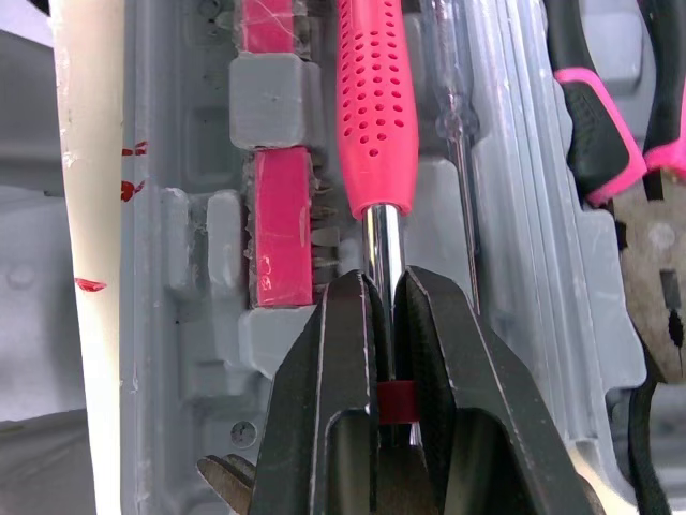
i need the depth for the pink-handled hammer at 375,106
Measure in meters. 0.112 m, roughly.
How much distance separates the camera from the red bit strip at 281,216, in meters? Roughly 0.115 m from the viewpoint.
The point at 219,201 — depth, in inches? About 4.7 in.
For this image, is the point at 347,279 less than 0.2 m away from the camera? Yep
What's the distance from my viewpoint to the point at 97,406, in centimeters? I'd say 12.4 cm.
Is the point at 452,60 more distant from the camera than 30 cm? Nope
